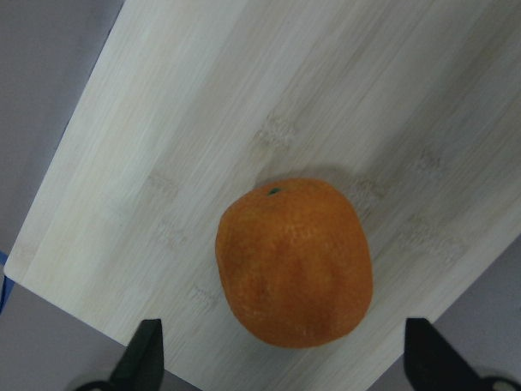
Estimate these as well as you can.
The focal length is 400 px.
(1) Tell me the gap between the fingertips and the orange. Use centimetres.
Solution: 2.9 centimeters.
